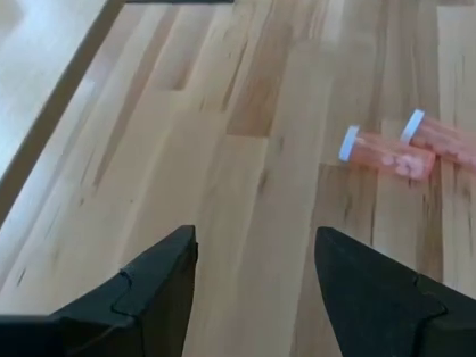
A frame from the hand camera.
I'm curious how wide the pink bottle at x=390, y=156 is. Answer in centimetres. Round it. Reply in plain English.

Around 2 centimeters, I'd say.

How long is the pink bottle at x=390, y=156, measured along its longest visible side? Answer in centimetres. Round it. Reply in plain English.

close to 6 centimeters

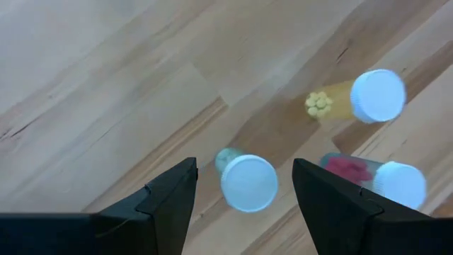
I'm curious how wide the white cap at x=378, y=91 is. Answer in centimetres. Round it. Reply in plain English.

Around 3 centimeters, I'd say.

